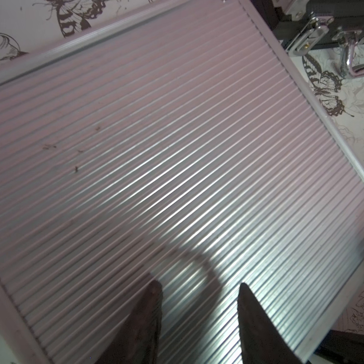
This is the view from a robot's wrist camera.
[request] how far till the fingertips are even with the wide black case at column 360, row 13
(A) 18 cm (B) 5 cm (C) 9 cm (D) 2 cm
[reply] (A) 18 cm
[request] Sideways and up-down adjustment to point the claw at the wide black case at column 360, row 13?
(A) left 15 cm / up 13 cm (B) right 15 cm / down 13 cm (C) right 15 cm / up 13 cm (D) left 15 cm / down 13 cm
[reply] (C) right 15 cm / up 13 cm
